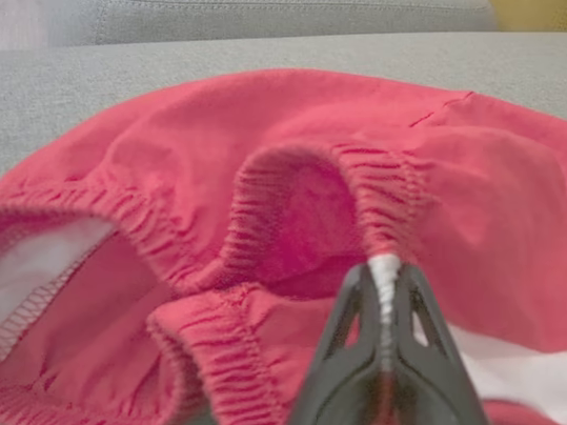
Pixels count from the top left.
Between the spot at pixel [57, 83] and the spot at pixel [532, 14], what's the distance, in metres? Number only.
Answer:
0.663
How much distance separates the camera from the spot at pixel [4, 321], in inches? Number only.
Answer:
6.0
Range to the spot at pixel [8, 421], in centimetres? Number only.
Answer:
14.1
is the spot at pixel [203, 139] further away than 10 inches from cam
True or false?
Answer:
False
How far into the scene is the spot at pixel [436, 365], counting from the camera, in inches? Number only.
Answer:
3.0
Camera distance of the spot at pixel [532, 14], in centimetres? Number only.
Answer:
70.7
